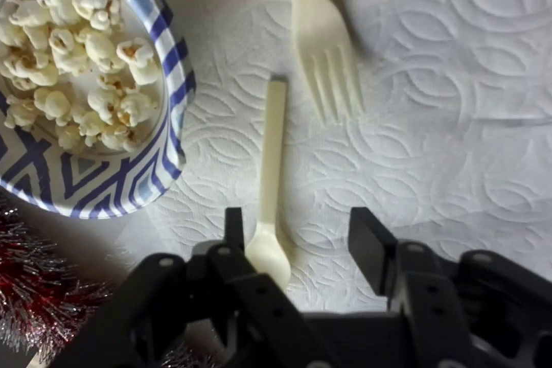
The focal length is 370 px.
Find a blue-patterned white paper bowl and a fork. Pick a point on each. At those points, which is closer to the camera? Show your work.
Blue-patterned white paper bowl: at (96, 187), depth ≈ 21.5 cm
Fork: at (321, 37), depth ≈ 17.0 cm
Depths: 17.0 < 21.5
Answer: fork
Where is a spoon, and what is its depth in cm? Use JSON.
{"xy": [264, 252], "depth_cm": 23.5}
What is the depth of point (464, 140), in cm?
18.5
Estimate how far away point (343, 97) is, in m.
0.184
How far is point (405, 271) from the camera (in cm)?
10.7
